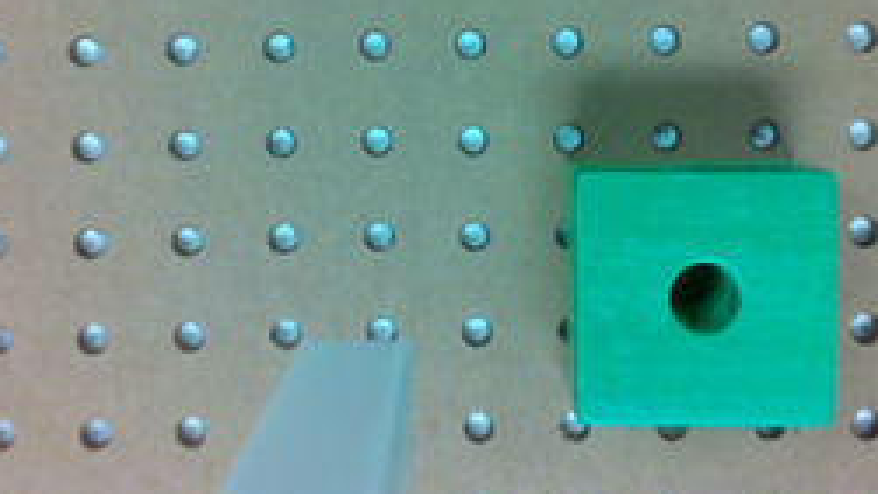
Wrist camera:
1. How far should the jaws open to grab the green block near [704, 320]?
Around 5.8 cm, I'd say.
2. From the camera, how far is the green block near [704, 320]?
It's about 25.2 cm away.
